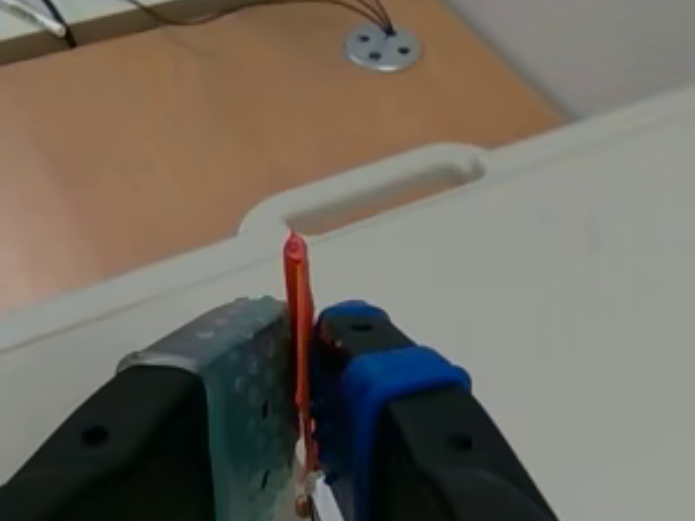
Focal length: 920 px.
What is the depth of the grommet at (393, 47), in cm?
90.8
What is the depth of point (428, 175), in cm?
45.8
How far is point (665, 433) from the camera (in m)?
0.367
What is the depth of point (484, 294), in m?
0.403
